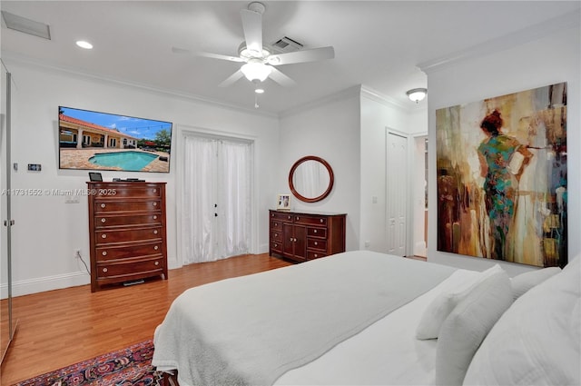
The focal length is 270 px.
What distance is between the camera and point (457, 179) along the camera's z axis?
121 inches

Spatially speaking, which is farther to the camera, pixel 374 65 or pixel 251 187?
pixel 251 187

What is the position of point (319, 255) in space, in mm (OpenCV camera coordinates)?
(454, 995, 4270)

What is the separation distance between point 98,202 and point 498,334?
3.98 metres

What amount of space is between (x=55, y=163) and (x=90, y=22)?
6.26ft

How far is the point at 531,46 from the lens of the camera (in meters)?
2.64

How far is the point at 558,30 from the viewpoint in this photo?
248cm

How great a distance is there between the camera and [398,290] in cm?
170

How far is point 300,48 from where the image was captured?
9.64 feet

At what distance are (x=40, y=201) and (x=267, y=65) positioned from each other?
329 centimetres

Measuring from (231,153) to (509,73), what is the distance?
4.16 m

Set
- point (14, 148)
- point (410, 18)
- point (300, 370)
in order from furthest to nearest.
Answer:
point (14, 148) > point (410, 18) > point (300, 370)

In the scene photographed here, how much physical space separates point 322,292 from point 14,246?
380cm

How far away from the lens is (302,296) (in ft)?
5.18

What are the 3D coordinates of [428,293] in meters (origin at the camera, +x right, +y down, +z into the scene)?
(0.87, 0.63, 1.68)

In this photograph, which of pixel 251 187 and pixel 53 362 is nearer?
pixel 53 362

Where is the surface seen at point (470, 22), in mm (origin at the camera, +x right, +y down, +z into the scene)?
(1685, -1596, 2514)

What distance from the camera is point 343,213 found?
4.36 m

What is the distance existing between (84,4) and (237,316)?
282cm

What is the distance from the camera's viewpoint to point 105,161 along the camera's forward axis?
3.76 metres

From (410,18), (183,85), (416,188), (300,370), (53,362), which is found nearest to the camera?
(300,370)

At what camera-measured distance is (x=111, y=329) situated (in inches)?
97.2
